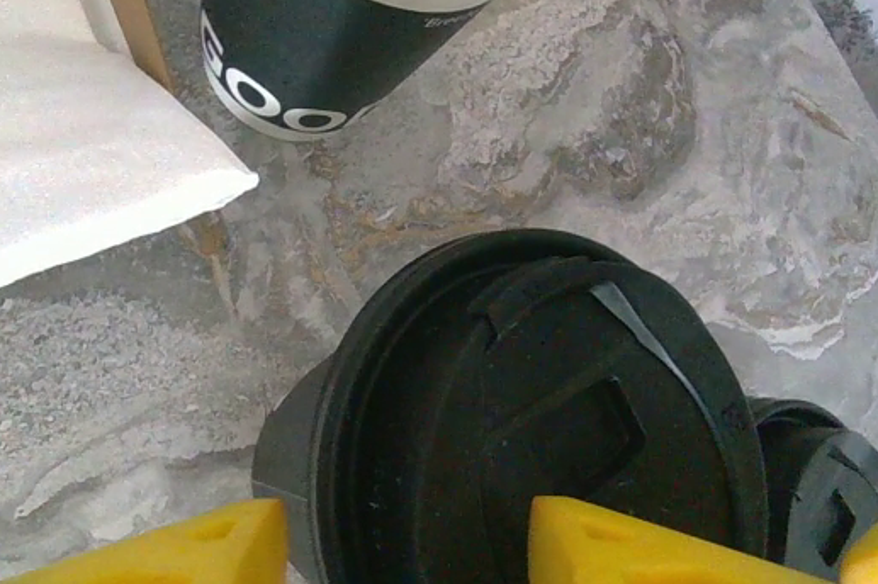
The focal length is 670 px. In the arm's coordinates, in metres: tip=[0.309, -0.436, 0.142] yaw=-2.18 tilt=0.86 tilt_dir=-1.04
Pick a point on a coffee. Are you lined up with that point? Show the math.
Coffee: pixel (542, 438)
Going straight down, the gripper lands at: (406, 536)
Gap right in the picture ~ 0.020 m
Gap up in the picture ~ 0.013 m
Picture right, in the arm's axes = (cos(yaw), sin(yaw)) = (cos(-2.18), sin(-2.18)) = (-0.572, -0.820)
Picture up, in the arm's axes = (-sin(yaw), cos(yaw)) = (0.820, -0.572)
Move = gap right * picture right + gap up * picture up = 0.020 * (-0.572, -0.820) + 0.013 * (0.820, -0.572) = (-0.001, -0.024) m
Target = tip + move = (0.309, -0.436) + (-0.001, -0.024) = (0.308, -0.460) m
Length of the move = sqrt((-0.001)**2 + (-0.024)**2) = 0.024 m
Lined up (within 0.02 m)? 0.024 >= 0.02, so no
